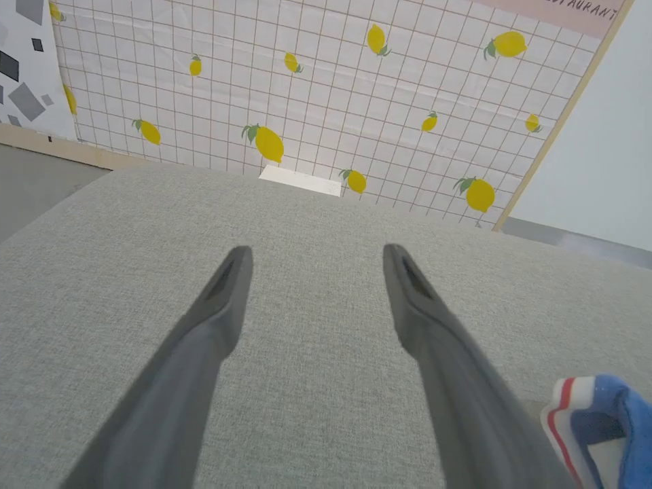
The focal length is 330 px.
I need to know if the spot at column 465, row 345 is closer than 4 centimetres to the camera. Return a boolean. false
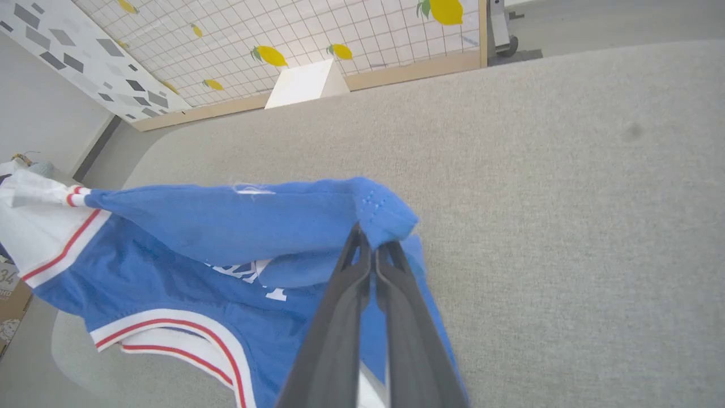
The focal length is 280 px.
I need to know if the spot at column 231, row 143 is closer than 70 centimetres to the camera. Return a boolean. true
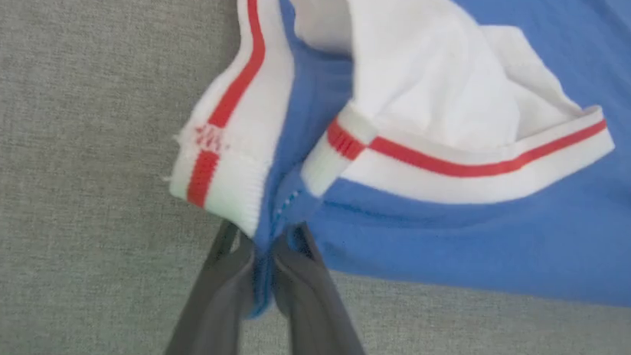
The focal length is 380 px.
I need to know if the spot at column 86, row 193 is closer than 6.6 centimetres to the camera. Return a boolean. false
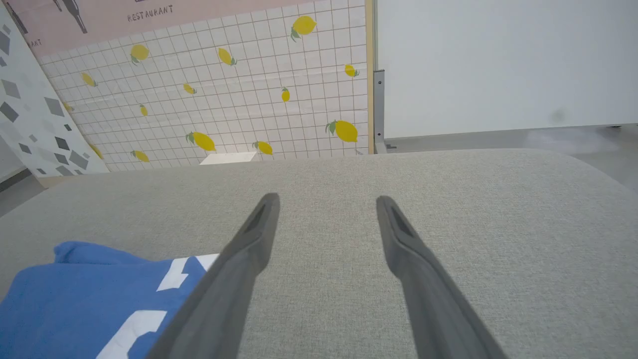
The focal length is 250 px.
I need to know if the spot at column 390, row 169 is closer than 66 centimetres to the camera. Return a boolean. true
